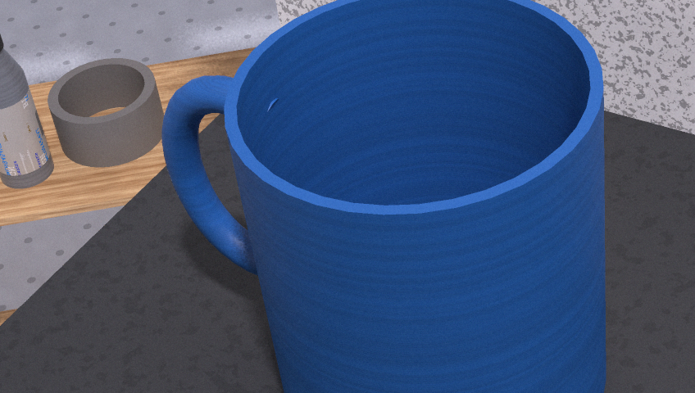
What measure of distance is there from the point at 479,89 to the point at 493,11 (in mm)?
27

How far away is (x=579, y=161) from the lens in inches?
12.81

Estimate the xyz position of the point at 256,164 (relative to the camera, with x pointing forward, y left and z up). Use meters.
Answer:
(0.329, 0.020, 0.007)

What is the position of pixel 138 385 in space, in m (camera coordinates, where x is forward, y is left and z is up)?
(0.419, 0.060, -0.054)

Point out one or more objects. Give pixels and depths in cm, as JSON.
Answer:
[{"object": "mug", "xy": [414, 141], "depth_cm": 40.7}]

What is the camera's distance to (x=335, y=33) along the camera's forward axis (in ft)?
1.241

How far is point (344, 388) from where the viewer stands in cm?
35.6

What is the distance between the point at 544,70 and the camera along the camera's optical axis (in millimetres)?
371

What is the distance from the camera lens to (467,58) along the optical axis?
386 mm

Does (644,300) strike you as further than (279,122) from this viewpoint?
Yes

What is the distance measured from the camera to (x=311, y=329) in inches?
13.72

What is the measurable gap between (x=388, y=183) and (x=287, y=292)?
0.255 feet

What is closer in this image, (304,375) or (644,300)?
(304,375)

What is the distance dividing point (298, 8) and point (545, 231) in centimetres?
23.5

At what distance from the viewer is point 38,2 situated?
6.657 feet

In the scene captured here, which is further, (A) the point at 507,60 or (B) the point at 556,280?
(A) the point at 507,60

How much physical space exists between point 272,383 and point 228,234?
44 mm

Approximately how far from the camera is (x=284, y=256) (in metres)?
0.338
